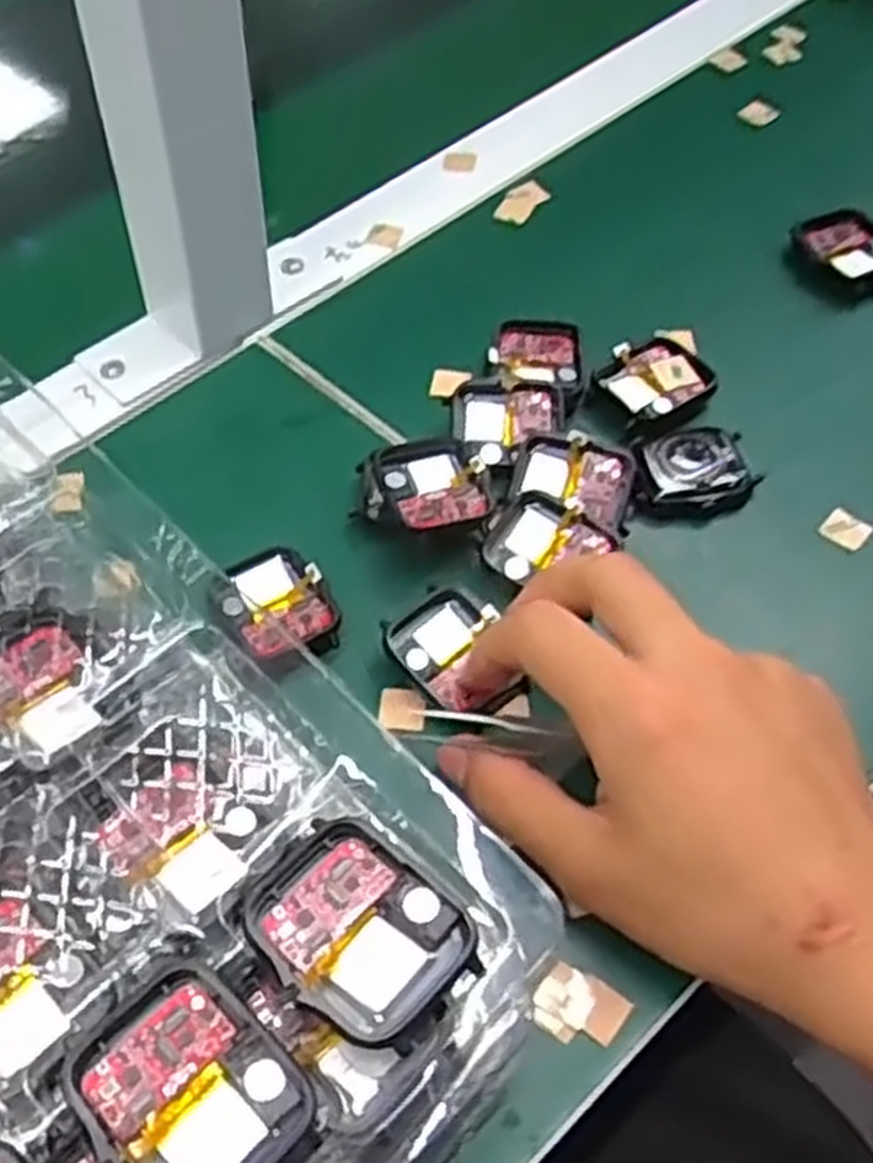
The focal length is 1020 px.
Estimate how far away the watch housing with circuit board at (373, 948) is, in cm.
21.8
